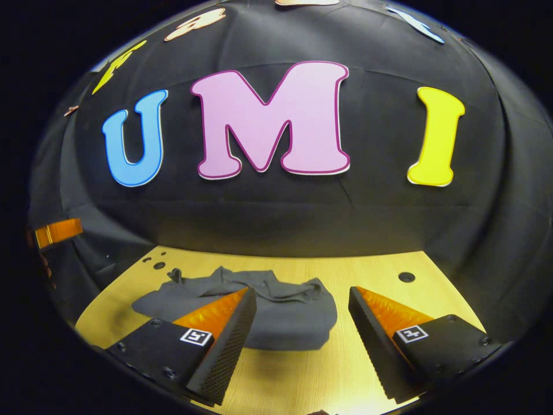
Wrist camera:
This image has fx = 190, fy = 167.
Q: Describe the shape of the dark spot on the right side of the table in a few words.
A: Round, like an oval
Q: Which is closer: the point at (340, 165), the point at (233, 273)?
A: The point at (340, 165).
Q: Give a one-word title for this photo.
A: Gripper
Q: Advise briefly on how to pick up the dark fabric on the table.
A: Pinch a raised fold gently
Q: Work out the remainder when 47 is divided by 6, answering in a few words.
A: The remainder is 5
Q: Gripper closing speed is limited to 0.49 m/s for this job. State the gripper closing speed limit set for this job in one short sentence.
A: The gripper closing speed limit is 0.49 m/s.
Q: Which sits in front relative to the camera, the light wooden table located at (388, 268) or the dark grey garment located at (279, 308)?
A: The dark grey garment.
